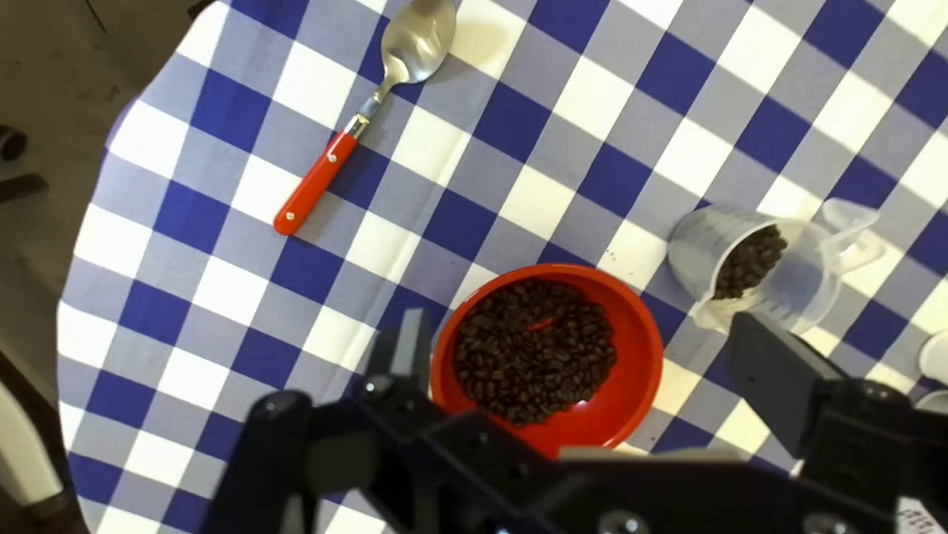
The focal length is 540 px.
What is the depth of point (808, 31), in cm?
37.1
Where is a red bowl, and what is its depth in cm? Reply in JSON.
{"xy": [601, 421], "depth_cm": 40.2}
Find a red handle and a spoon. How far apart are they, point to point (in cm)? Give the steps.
Red handle: pixel (294, 212), depth ≈ 38.1 cm
Spoon: pixel (419, 32), depth ≈ 34.8 cm
Difference across the image ≈ 14.4 cm
Depth difference = 38.1 − 34.8 = 3.3 cm
Straight-line distance = √(difference across the image² + depth difference²) = √(14.4² + 3.3²) = 14.8 cm
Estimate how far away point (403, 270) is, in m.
0.408
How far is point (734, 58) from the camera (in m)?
0.373
